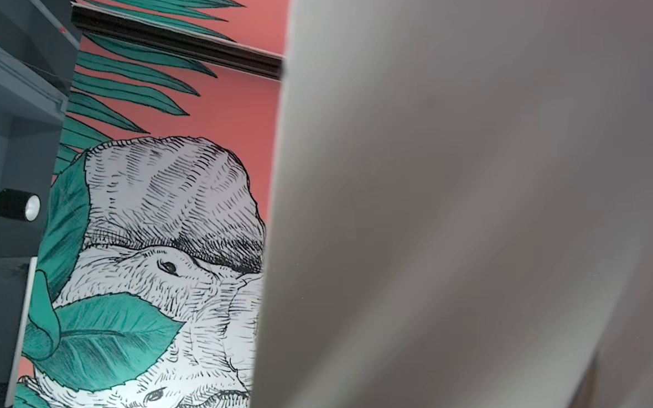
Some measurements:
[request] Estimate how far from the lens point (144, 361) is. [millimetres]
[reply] 719 millimetres
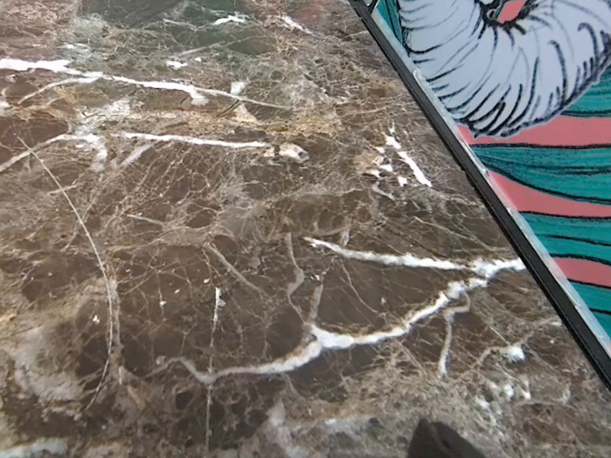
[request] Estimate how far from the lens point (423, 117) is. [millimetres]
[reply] 318 millimetres
